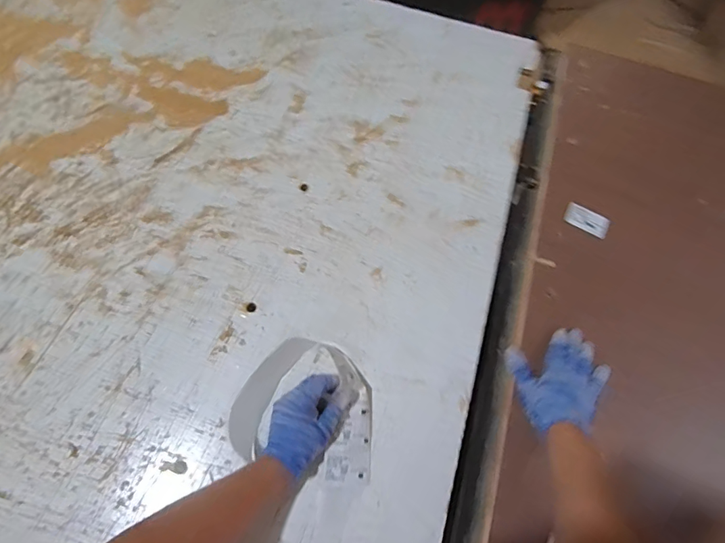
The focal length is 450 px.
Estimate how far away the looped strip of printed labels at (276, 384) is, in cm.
57.7
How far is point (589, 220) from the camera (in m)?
0.696
